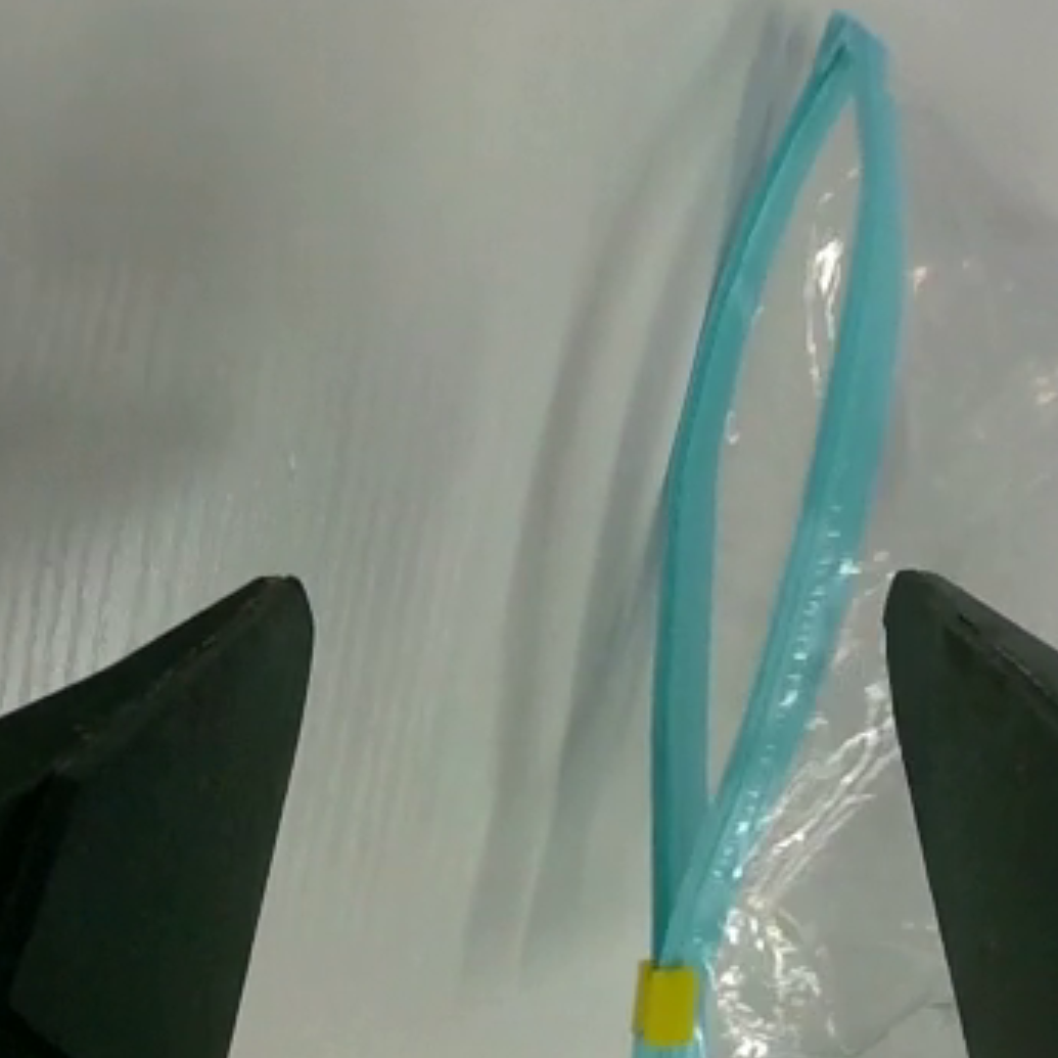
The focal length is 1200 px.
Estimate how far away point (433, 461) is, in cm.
21.7
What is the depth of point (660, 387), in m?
0.258
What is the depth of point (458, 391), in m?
0.219
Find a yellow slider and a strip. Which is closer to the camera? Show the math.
Yellow slider: at (667, 1007), depth ≈ 22.3 cm
Strip: at (685, 639), depth ≈ 25.6 cm
Depths: 22.3 < 25.6
Answer: yellow slider
